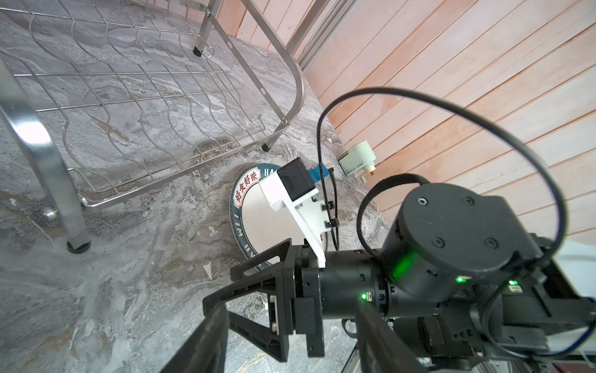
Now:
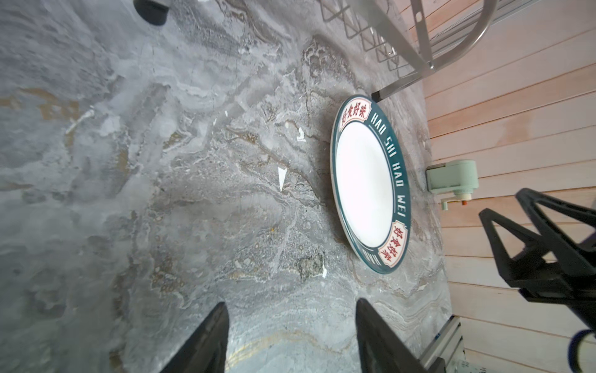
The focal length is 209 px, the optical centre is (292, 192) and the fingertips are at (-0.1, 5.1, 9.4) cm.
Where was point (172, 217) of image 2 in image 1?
[146, 347]
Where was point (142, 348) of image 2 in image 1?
out of view
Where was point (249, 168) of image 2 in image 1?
[182, 283]
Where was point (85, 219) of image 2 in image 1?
out of view
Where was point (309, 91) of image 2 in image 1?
[207, 194]
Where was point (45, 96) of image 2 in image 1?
[51, 340]
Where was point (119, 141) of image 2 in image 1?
[98, 332]
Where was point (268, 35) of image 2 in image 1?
[159, 185]
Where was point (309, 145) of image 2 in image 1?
[221, 231]
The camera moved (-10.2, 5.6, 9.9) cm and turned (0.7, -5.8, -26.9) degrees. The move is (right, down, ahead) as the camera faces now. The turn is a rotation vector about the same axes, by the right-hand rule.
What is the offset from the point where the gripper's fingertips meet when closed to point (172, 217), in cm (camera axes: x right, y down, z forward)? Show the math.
In image 1: (146, 347)
Lens distortion: small, but non-square pixels can throw off triangulation
Depth by eye ≈ 11.6 cm
Right of the camera = (x − centre x) × depth ÷ focal length = (172 − 292) × 11.6 ÷ 209 = -6.7 cm
Down from the camera = (y − centre y) × depth ÷ focal length = (217 − 192) × 11.6 ÷ 209 = 1.4 cm
Offset = (right, down, depth) − fingertips = (-6.7, 1.4, 11.6) − (-0.1, 5.1, 9.4) = (-6.6, -3.7, 2.2) cm
Between the fingers? no
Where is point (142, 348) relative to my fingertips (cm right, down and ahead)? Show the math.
In image 1: out of view, so can't triangulate
Depth by eye ≈ 10.0 cm
Right of the camera ≈ -7.2 cm
Down from the camera ≈ 7.0 cm
Offset = (right, down, depth) − fingertips = (-7.2, 7.0, 10.0) − (-0.1, 5.1, 9.4) = (-7.1, 1.9, 0.6) cm
Between the fingers? no
